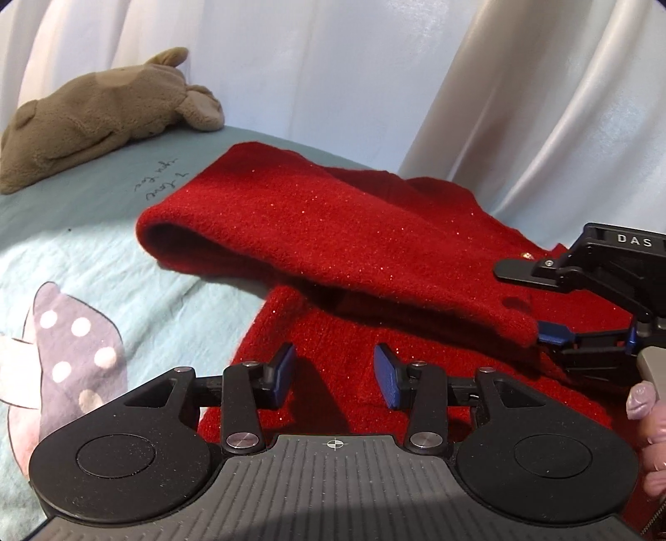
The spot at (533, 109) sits 299 mm from the camera.
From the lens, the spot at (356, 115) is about 375 mm away.
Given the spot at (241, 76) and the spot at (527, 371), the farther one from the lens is the spot at (241, 76).
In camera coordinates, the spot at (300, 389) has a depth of 144 mm.
